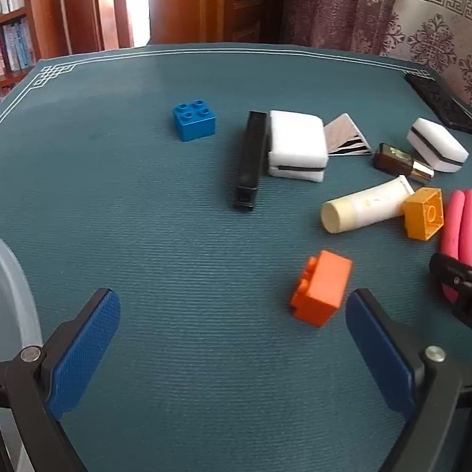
Viewing this image upside down (turned, not mirrored), which side of the orange brick at column 323, row 287 is the blue brick at column 194, row 119 on, right or left? Format: JSON
=> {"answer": "right"}
If crop_x is updated from the orange brick at column 323, row 287's center x to the black bar's center x, does the crop move toward the left or right? Format: JSON
=> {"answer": "left"}
If you ran a tape measure from the lens to each object, which of the orange brick at column 323, row 287 or the blue brick at column 194, row 119 would give the larger reading? Format: JSON
=> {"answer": "the blue brick"}
Suppose the picture is drawn on a screen starting at its bottom row. Which shows up first, the orange brick at column 323, row 287 or the black bar? Format: JSON
=> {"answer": "the orange brick"}
